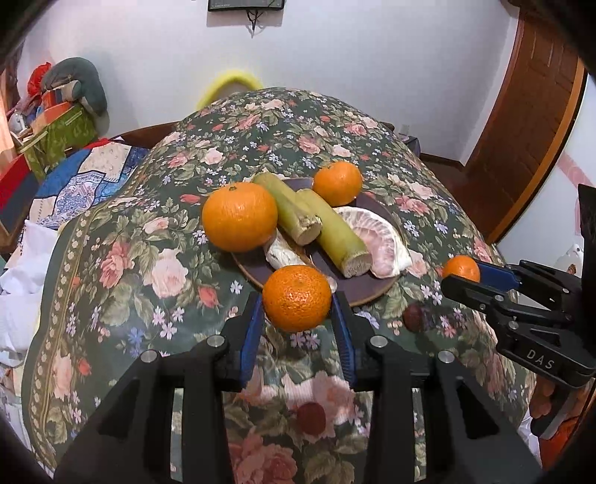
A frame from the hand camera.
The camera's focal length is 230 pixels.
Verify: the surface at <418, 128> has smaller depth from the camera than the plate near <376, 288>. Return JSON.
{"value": false}
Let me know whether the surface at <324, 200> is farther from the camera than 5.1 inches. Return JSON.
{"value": true}
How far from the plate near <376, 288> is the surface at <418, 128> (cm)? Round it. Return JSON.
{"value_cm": 186}
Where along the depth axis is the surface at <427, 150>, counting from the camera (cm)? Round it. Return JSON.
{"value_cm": 172}
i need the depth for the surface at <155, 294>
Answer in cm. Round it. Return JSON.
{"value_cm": 17}
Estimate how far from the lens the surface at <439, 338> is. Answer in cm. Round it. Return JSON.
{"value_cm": 18}
